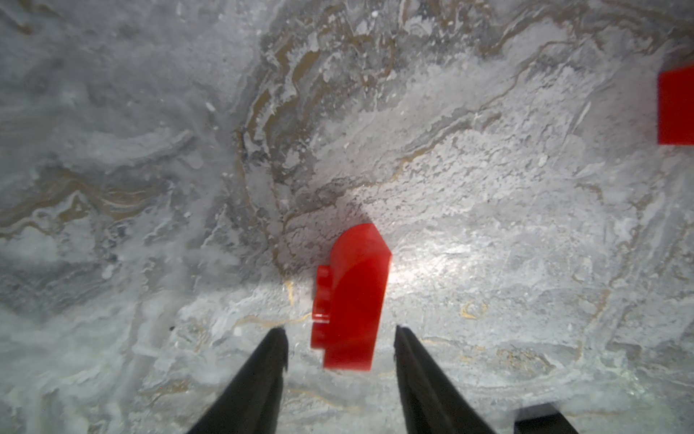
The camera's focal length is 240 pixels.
Query: What planar move lines the claw up with the red brick at <352, 292>, no forward motion, in millimetres? Roughly is fine. Number only. Count right and up as positive.
Result: [4, 25]
Query: Camera-to-red brick at <352, 292> range, in millimetres? Roughly is fine. Number only.
Result: 84
